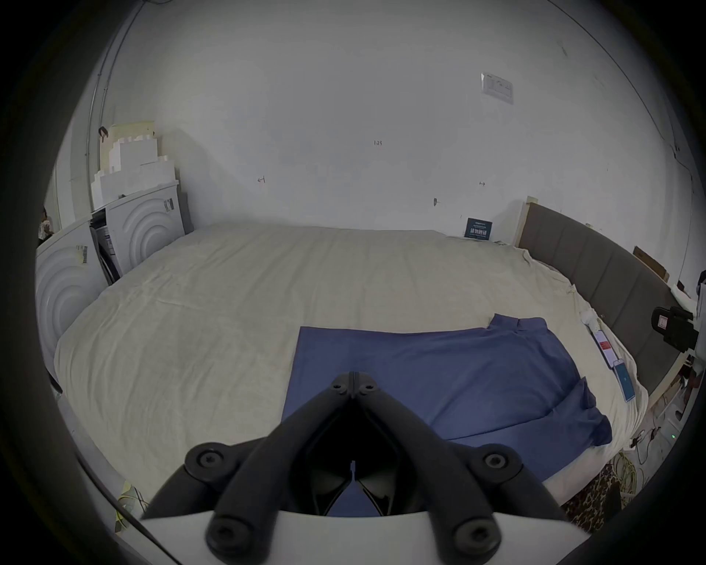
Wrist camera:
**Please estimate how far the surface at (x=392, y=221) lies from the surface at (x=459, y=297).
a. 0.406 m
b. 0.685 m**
b

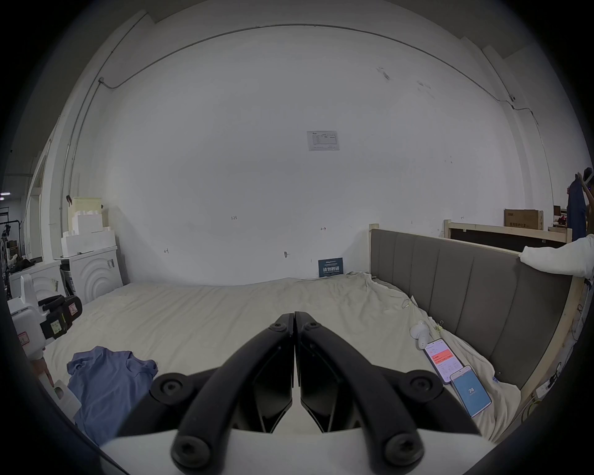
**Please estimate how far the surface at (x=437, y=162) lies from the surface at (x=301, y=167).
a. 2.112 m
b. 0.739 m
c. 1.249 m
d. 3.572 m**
c

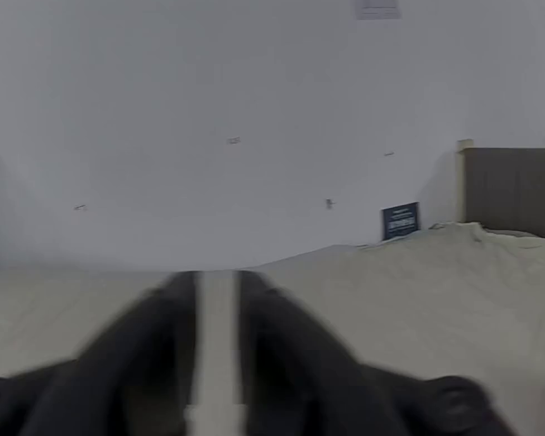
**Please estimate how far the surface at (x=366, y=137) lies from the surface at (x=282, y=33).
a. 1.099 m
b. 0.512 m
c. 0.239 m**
b

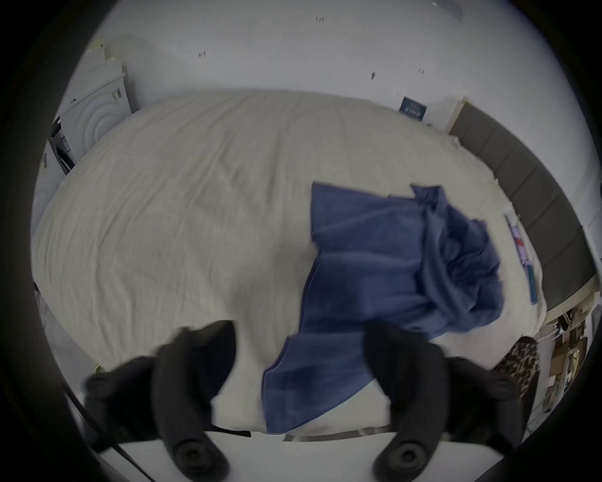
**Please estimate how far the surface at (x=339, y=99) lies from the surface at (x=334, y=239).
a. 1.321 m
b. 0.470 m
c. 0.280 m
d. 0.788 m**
d

